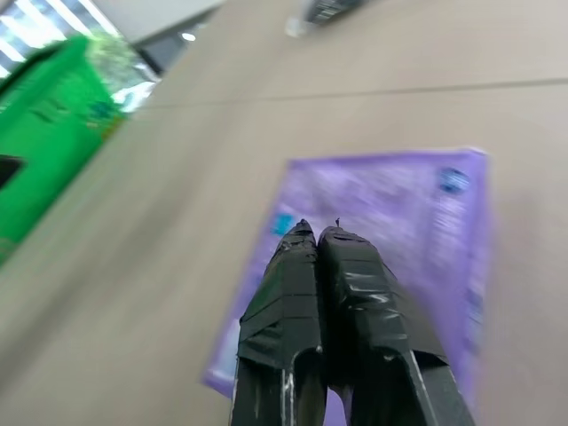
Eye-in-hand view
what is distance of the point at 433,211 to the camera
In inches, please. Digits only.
6
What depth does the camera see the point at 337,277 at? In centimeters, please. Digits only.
7
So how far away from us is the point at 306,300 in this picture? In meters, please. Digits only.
0.06
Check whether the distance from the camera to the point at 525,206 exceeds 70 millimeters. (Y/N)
Y
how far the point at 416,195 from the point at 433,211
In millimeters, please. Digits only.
11
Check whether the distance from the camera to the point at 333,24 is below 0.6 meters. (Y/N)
Y
